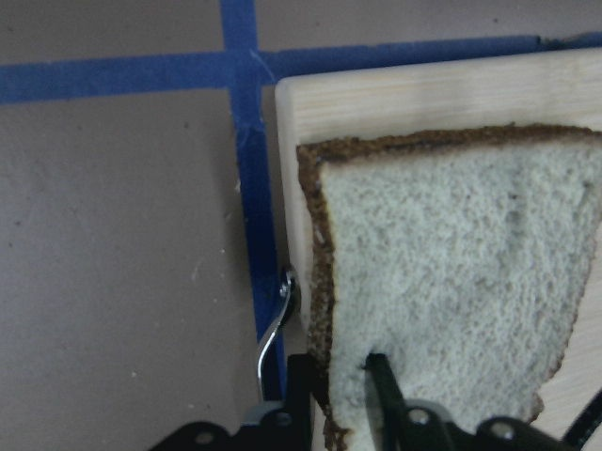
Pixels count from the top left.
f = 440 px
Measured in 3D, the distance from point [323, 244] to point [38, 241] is 86 mm.
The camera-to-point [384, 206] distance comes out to 127 mm.
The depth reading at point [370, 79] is 130 mm.
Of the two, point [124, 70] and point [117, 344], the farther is point [117, 344].
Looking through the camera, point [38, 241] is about 131 mm away.
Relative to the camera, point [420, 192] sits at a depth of 130 mm.
